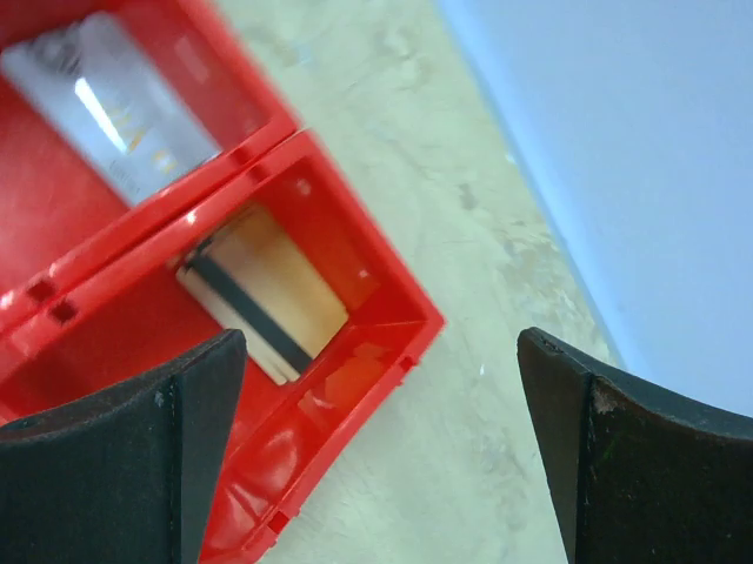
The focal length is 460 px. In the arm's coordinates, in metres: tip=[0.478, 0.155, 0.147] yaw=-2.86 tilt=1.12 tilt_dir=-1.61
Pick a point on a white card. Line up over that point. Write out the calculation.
White card: at (85, 75)
Spot straight below the gripper: (255, 343)
Gap right in the image ~ -0.090 m
Gap up in the image ~ 0.133 m
Image right, in the arm's axes = (cos(yaw), sin(yaw)) = (cos(-2.86), sin(-2.86)) = (-0.961, -0.278)
Image up, in the arm's axes = (-sin(yaw), cos(yaw)) = (0.278, -0.961)
Move = gap right * image right + gap up * image up = -0.090 * (-0.961, -0.278) + 0.133 * (0.278, -0.961) = (0.123, -0.103) m
Goal = tip + move = (0.478, 0.155) + (0.123, -0.103) = (0.601, 0.052) m
Length of the move = sqrt(0.123**2 + (-0.103)**2) = 0.160 m
Lined up to begin with (within 0.02 m)? 0.160 >= 0.02, so no
